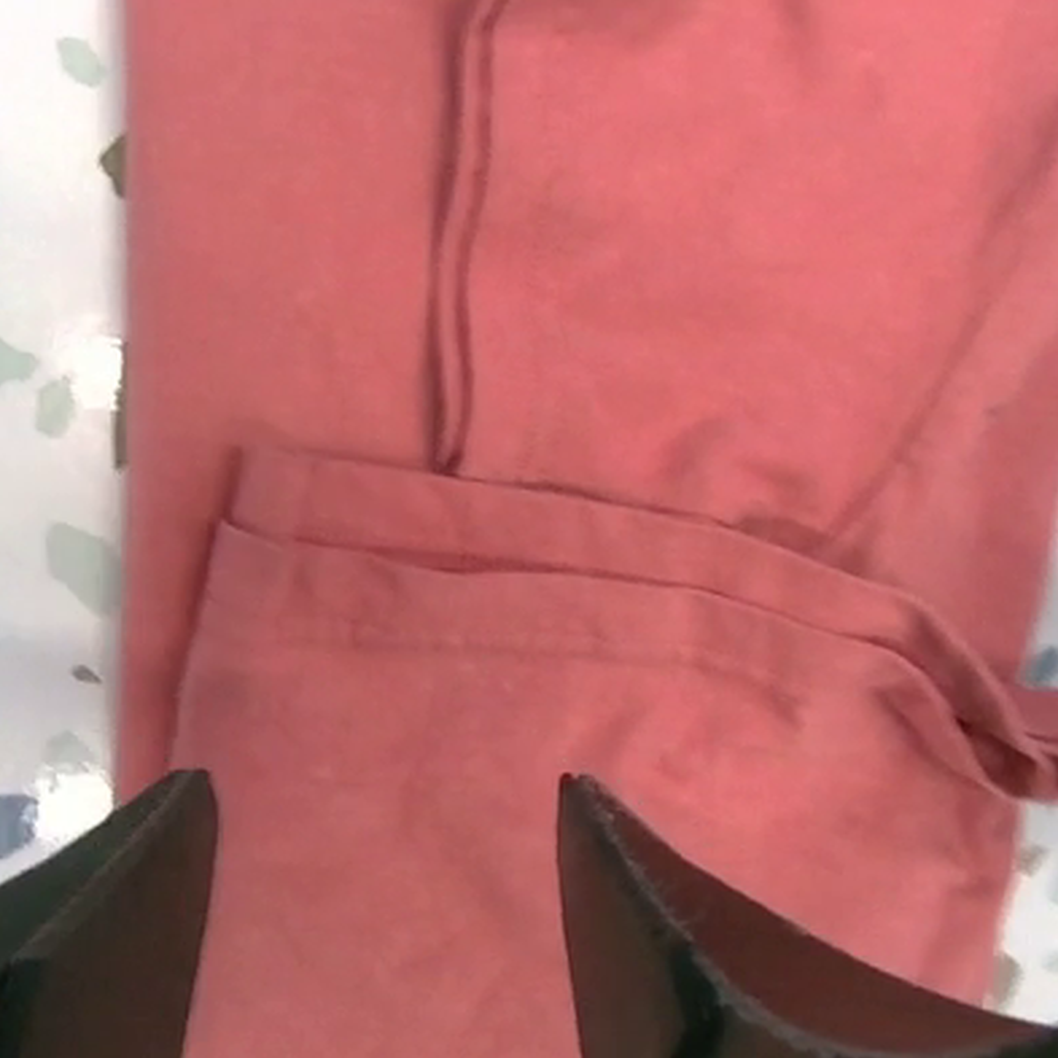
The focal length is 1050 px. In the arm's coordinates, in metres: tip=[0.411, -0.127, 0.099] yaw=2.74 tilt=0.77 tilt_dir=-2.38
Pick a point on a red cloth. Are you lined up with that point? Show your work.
Red cloth: pixel (628, 308)
Spot straight below the gripper: (258, 680)
Error right in the picture ≈ 0.088 m
Error up in the picture ≈ 0.082 m
Picture right, in the arm's axes = (cos(yaw), sin(yaw)) = (cos(2.74), sin(2.74)) = (-0.920, 0.391)
Picture up, in the arm's axes = (-sin(yaw), cos(yaw)) = (-0.391, -0.920)
Move = error right × picture right + error up × picture up = 0.088 × (-0.920, 0.391) + 0.082 × (-0.391, -0.920) = (-0.113, -0.041) m
Goal = tip + move = (0.411, -0.127) + (-0.113, -0.041) = (0.298, -0.168) m
Length of the move = √((-0.113)² + (-0.041)²) = 0.120 m
Lined up (within 0.02 m)? 0.120 ≥ 0.02, so no
